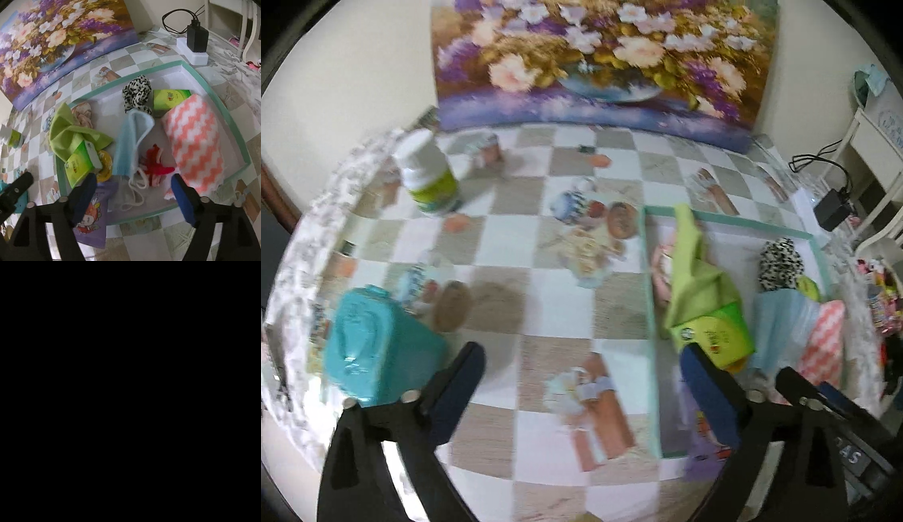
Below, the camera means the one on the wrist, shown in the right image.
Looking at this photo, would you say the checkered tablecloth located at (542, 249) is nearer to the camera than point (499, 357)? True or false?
false
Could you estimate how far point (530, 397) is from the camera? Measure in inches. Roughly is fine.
~7 inches
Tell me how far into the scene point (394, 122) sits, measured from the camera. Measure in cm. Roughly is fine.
~38 centimetres
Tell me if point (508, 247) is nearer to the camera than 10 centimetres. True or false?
false
